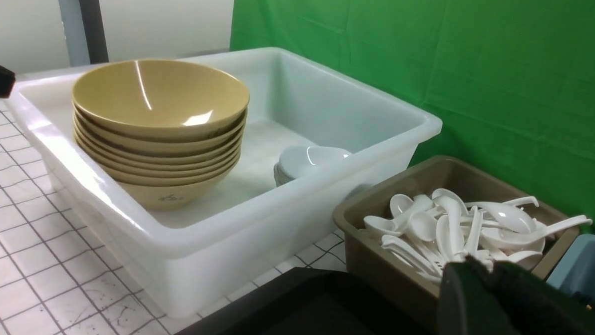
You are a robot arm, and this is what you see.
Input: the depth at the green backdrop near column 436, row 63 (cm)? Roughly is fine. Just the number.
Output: 72
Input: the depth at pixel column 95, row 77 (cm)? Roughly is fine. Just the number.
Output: 64
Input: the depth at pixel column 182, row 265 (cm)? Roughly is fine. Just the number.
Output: 45
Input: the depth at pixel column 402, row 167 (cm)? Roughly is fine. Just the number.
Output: 71
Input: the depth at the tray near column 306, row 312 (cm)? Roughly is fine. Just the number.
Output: 54
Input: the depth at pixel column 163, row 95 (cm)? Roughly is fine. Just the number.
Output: 69
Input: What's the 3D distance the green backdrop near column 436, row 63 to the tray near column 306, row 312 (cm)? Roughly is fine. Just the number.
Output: 44
